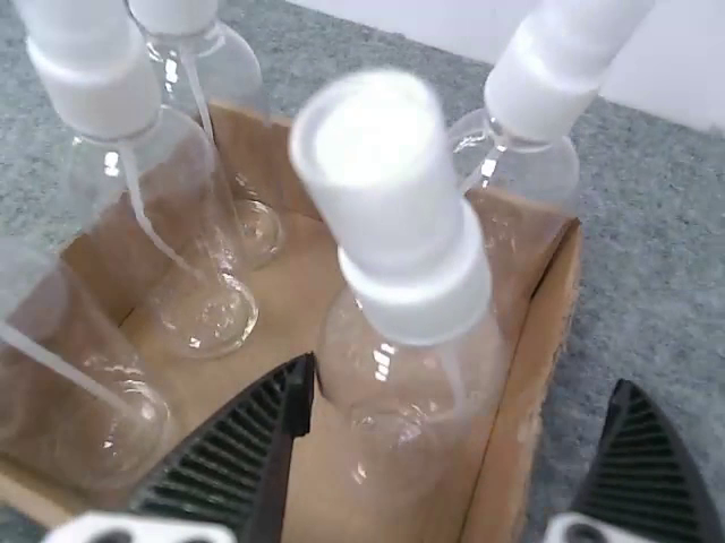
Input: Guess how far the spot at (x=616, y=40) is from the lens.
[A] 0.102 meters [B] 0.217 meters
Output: [A]
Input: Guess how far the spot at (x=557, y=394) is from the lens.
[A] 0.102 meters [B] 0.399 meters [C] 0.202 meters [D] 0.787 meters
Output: [C]
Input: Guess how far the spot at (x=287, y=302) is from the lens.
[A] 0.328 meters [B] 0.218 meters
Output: [B]
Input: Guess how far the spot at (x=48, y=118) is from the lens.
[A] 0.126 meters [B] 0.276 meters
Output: [B]
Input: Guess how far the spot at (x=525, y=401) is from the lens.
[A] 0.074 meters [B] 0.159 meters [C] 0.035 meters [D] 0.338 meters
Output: [B]
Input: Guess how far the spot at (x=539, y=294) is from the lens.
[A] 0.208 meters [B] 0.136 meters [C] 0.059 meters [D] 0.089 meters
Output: [A]
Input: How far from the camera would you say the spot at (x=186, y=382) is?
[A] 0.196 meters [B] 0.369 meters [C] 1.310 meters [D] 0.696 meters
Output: [A]
